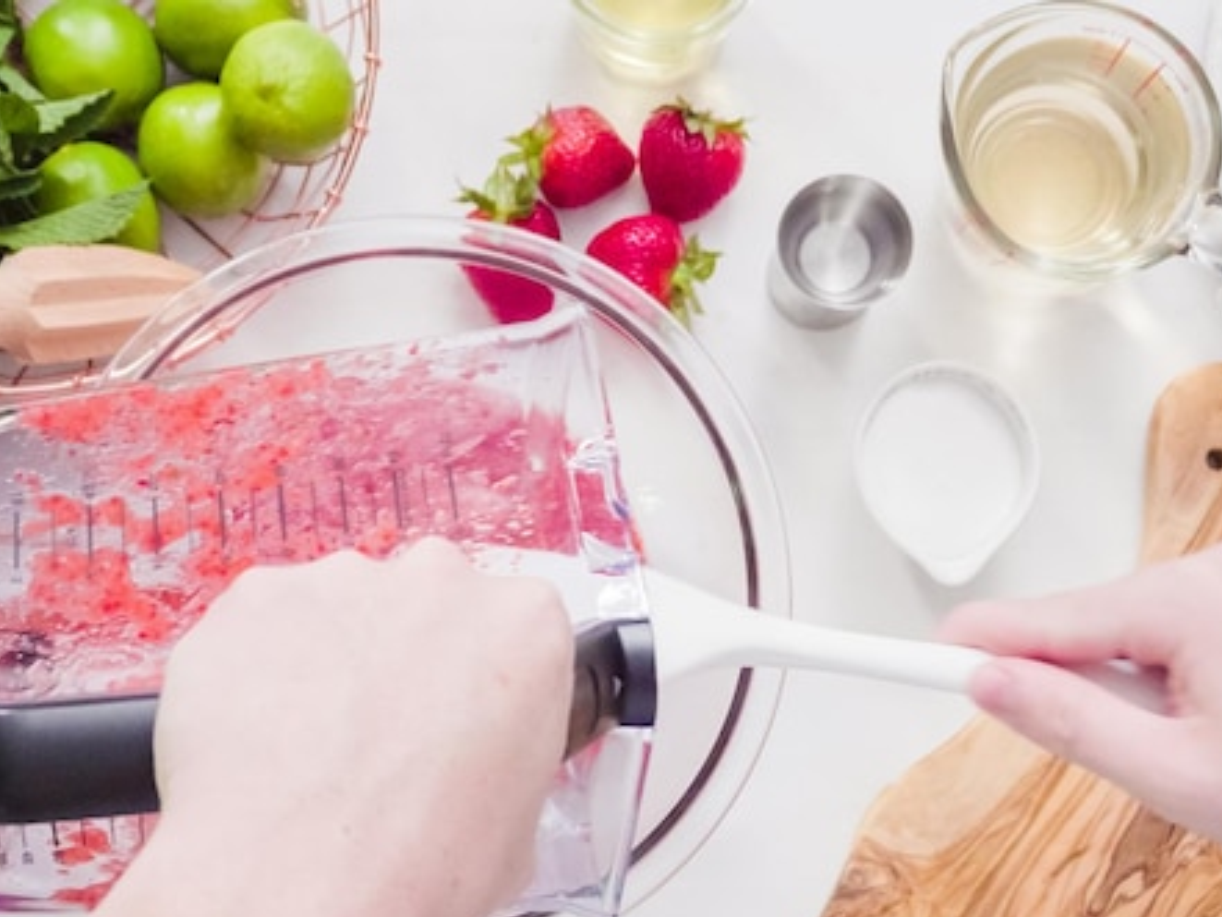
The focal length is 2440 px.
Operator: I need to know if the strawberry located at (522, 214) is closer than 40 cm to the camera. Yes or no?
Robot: No.
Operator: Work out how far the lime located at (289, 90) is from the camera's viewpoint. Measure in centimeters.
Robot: 82.8
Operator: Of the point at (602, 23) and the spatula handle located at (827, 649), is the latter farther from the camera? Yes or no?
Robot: No.
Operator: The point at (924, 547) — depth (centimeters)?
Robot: 87.7
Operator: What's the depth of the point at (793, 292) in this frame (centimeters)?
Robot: 87.2
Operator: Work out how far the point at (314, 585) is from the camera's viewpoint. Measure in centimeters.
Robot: 65.3
